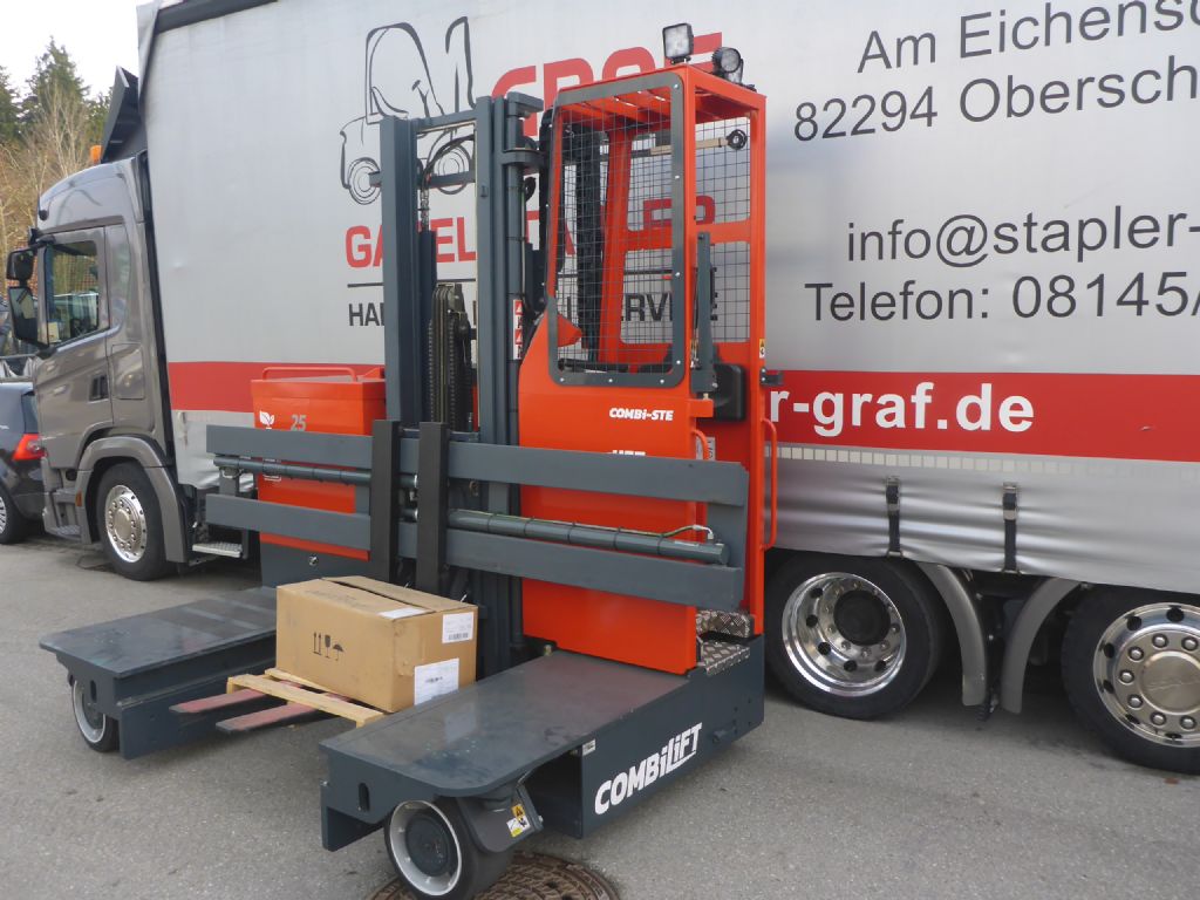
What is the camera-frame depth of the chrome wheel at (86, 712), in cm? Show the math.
Opposite edges: (70, 686), (103, 750)
Real size parallel to the image plane ≈ 30.2 cm
Apparent size = √((103 − 70)² + (750 − 686)²) = 72 px
Focal length ≈ 970 px
Distance = focal length × real size / apparent size = 970 × 30.2 / 72 = 406.9 cm
